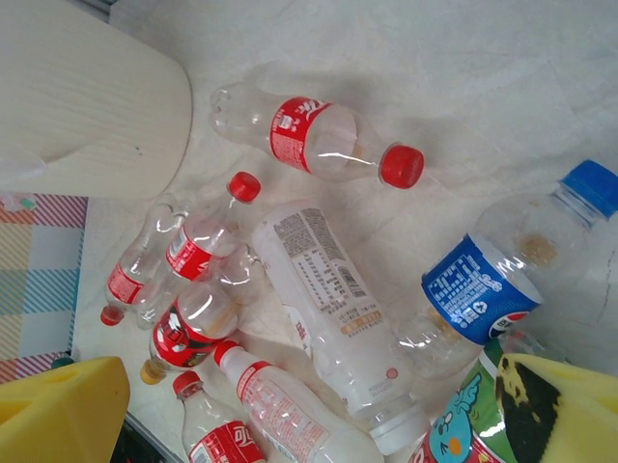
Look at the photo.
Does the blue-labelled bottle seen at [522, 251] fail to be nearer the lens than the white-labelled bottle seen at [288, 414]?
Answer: no
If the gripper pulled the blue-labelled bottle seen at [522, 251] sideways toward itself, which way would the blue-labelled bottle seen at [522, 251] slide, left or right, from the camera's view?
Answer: left
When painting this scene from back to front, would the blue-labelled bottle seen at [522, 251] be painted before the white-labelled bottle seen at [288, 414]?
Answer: no
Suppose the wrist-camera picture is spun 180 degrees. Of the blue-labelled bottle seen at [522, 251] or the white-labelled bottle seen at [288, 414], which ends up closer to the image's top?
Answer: the white-labelled bottle
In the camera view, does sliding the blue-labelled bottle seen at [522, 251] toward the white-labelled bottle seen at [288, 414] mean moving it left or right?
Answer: left
